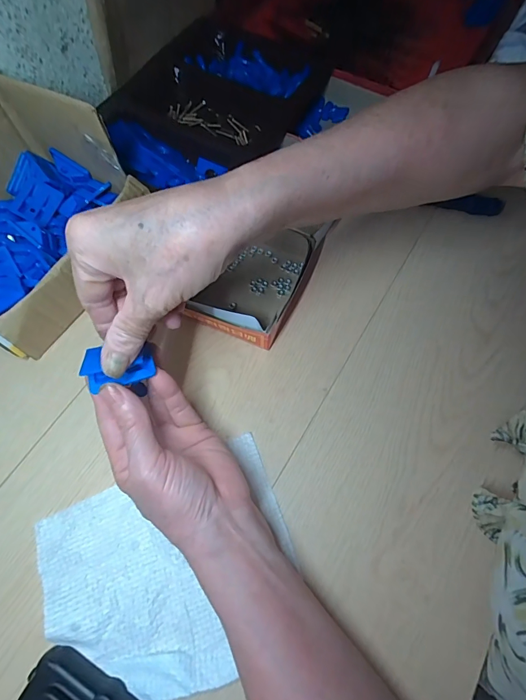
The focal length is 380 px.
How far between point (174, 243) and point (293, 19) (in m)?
0.559

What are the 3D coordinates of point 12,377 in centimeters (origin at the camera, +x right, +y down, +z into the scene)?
(-23.6, 2.6, 36.0)

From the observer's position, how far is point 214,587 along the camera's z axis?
0.804 ft

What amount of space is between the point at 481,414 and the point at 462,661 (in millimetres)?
191

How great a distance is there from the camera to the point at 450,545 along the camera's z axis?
1.020 ft

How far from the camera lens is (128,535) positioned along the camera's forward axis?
0.308 meters

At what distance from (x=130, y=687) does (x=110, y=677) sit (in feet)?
0.051

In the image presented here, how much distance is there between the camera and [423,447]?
1.105 ft

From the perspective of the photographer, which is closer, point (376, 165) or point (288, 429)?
point (376, 165)

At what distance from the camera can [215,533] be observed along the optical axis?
249mm

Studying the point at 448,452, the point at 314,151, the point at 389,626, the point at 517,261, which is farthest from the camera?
the point at 517,261

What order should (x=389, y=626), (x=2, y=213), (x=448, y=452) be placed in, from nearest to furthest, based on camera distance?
(x=389, y=626)
(x=448, y=452)
(x=2, y=213)

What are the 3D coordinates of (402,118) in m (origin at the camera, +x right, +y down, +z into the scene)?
(0.080, -0.133, 0.219)

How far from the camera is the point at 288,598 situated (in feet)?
0.820

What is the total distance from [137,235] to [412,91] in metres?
0.182

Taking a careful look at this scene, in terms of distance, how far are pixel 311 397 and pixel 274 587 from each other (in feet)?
0.512

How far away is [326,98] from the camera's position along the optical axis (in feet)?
1.615

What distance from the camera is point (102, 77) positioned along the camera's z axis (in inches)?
16.94

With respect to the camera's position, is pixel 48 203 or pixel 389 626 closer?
pixel 389 626

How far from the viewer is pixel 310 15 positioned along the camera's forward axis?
0.551 metres

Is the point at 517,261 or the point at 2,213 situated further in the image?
the point at 517,261

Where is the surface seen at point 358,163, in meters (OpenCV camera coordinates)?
(0.054, -0.106, 0.217)

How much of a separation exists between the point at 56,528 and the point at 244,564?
16.5 centimetres
